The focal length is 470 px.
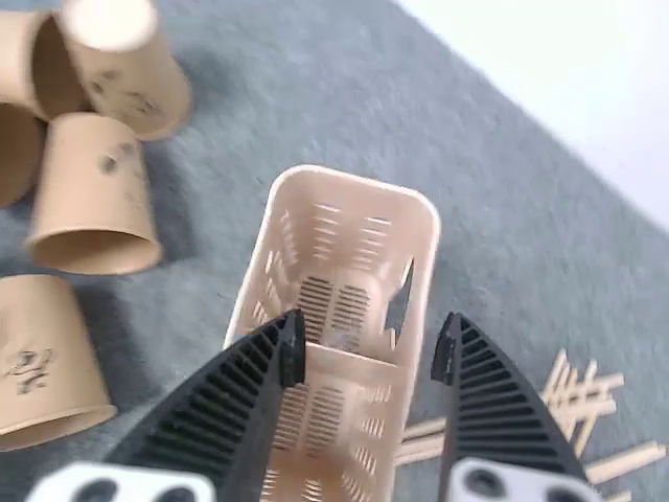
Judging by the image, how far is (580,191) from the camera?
17.38 inches

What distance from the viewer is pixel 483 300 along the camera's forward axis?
393 mm

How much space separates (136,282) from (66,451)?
0.383ft

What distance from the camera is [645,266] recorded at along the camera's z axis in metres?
0.44

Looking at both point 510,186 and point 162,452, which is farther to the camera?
point 510,186

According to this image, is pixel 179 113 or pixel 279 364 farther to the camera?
pixel 179 113

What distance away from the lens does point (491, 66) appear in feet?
1.42

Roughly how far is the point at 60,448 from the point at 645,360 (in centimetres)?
45.9

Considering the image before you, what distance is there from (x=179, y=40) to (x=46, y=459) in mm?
340

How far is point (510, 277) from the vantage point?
1.330ft

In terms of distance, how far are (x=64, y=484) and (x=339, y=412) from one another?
0.891 ft

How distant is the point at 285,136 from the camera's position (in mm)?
408

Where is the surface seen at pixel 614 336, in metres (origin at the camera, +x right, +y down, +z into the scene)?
(0.244, 0.076, 0.409)

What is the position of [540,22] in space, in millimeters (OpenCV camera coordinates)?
(165, -177, 373)

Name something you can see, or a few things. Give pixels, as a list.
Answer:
- basket (335,225)

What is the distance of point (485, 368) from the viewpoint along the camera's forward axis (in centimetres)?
10.7

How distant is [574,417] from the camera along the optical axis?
377mm

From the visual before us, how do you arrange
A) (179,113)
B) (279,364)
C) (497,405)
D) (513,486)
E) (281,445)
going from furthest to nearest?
(179,113)
(281,445)
(279,364)
(497,405)
(513,486)
